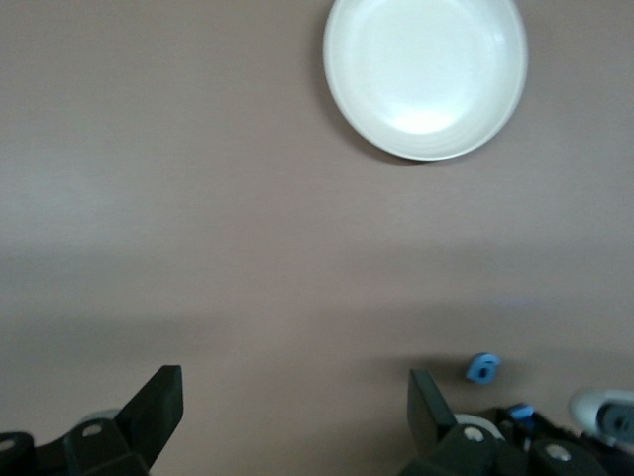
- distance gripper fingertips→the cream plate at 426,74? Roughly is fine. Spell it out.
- thirty-four centimetres
